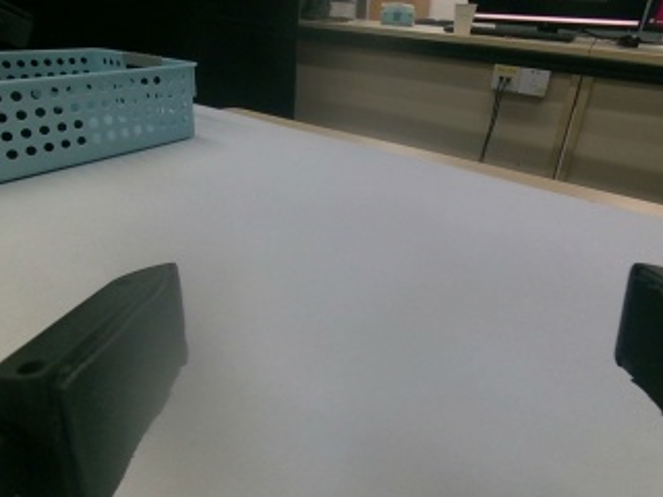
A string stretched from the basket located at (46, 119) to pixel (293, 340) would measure 33 cm.
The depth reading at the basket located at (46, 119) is 41 cm.
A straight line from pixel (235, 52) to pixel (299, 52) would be 56 cm long.
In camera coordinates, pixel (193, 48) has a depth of 110 cm.
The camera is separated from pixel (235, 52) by 121 cm.
